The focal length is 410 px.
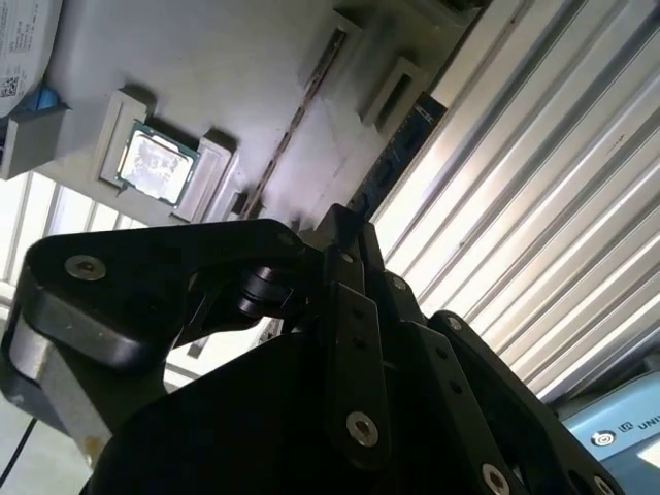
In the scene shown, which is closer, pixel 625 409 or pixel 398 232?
pixel 398 232

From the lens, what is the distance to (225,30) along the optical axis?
197mm

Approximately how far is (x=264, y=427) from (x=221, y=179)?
0.18 metres

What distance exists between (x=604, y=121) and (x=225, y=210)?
219mm

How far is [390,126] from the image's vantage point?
0.22m

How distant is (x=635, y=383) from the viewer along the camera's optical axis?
28.5 cm

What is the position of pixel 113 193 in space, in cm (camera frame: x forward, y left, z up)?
(23.1, 12.3, 3.0)

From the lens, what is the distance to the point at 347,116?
0.707 feet

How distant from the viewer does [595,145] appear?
0.750ft

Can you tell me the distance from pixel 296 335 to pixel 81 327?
0.04 meters

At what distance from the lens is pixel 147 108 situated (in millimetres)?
208

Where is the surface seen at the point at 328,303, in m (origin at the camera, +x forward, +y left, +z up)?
(0.091, 0.000, -0.013)

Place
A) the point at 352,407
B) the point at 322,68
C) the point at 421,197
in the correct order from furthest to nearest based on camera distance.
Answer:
the point at 421,197 > the point at 322,68 > the point at 352,407

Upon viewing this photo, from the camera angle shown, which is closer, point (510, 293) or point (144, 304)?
point (144, 304)

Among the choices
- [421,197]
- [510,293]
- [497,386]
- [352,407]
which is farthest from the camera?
[510,293]

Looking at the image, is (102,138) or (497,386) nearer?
(497,386)

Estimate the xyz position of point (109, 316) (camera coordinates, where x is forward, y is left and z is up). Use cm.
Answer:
(6.7, 3.6, -1.2)

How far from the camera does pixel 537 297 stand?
0.920 ft

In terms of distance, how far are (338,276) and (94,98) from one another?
7.35 inches

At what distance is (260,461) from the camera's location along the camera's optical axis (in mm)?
61

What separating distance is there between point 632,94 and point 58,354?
0.27 metres

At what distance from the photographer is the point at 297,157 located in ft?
0.74

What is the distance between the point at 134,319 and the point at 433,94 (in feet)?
0.64
